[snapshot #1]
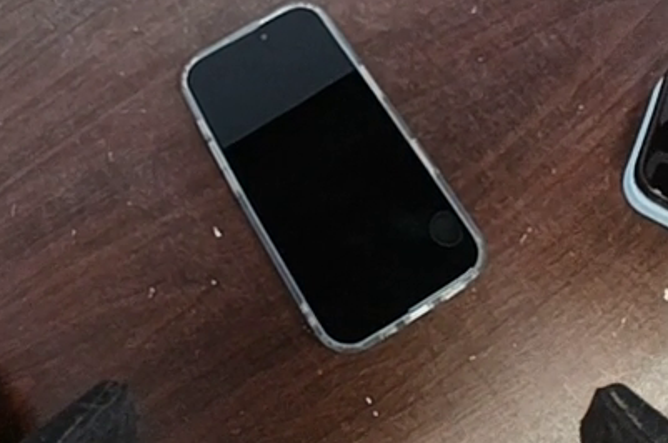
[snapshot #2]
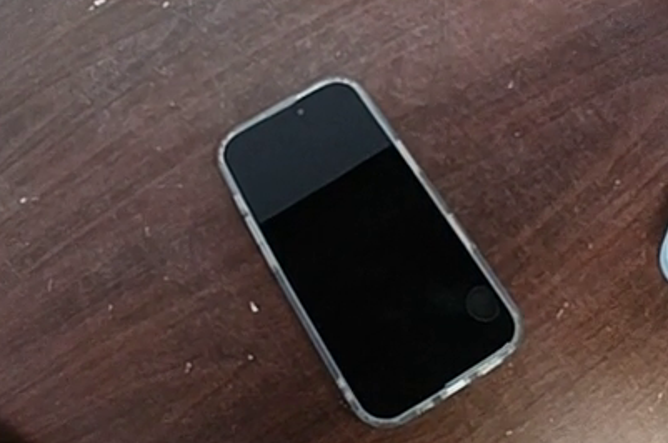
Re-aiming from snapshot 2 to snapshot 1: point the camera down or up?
down
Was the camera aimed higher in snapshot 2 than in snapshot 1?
yes
